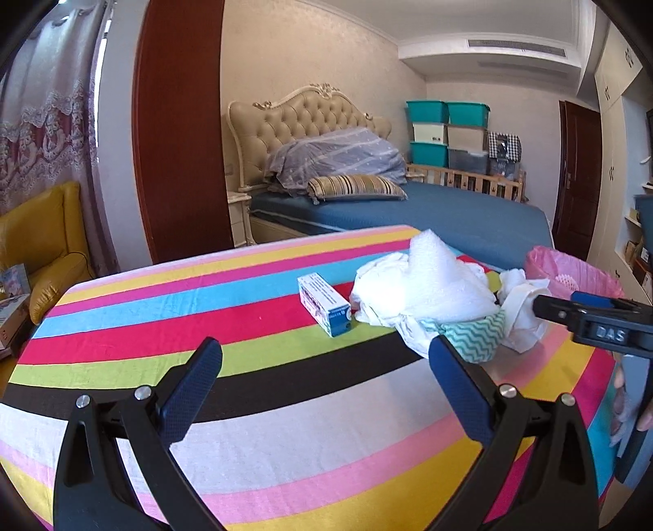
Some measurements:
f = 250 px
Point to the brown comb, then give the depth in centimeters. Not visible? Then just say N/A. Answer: N/A
Find the striped table and give the pixel. Not visible? Then just say N/A. Answer: (253, 413)
Does this frame include the small blue-and-white box? Write 1 for yes and 0 for no. Answer: 1
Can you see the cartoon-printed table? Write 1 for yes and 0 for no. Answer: 0
distance camera point (222, 249)
Use centimeters. Answer: 75.6
